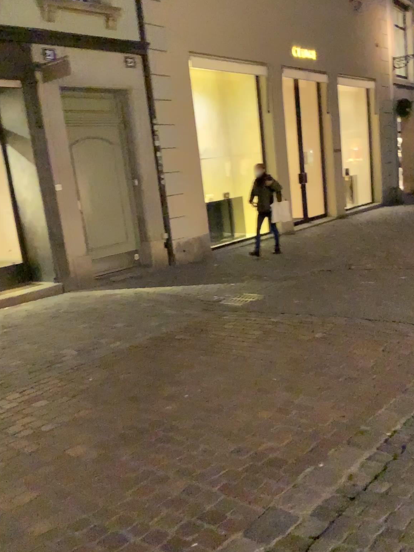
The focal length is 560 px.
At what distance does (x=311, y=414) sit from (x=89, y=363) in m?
2.06

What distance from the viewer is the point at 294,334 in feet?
15.2

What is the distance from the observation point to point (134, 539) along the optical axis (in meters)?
2.20

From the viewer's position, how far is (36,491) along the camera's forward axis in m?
2.64

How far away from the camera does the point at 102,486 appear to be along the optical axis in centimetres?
262

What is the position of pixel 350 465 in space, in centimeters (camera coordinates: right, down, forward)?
(67, 88, 258)

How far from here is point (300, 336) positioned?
4543 millimetres

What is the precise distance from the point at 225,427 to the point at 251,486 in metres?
0.63

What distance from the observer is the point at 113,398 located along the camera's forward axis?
3725 mm

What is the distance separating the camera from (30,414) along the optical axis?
3614mm

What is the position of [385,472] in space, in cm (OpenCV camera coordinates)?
(80, 88, 248)

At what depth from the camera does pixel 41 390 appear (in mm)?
4037

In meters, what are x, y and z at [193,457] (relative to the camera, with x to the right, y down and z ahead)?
(-0.07, 0.91, 2.80)

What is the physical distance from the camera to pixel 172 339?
16.2ft
